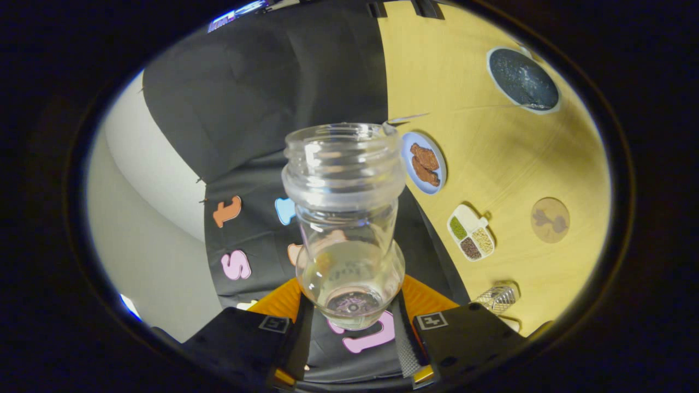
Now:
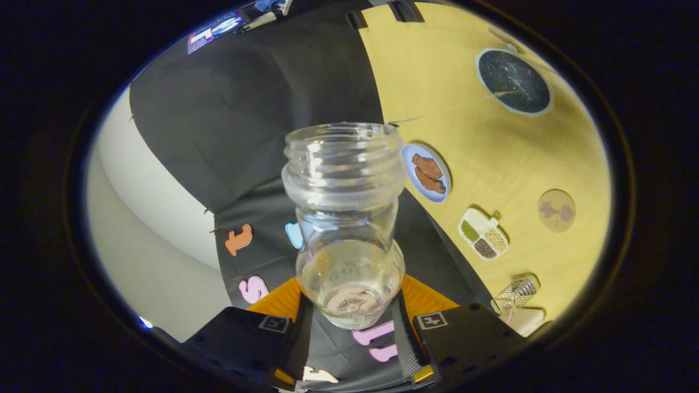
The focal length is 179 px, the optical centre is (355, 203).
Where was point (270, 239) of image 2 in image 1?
[258, 213]
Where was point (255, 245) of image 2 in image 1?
[243, 218]
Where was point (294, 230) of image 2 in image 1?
[283, 206]
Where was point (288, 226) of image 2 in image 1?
[278, 201]
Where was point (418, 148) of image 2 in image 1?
[418, 137]
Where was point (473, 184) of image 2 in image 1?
[468, 181]
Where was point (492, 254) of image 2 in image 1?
[477, 255]
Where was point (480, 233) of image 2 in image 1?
[468, 231]
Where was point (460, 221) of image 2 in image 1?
[449, 216]
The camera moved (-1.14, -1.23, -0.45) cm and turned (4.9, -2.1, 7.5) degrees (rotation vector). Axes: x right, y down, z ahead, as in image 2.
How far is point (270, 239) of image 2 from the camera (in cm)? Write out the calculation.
Same point in image 1: (258, 213)
Lens distortion: too large to triangulate
Depth ≈ 89.0 cm
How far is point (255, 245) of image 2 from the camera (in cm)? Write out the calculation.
Same point in image 1: (243, 218)
Lens distortion: too large to triangulate
Depth ≈ 88.6 cm
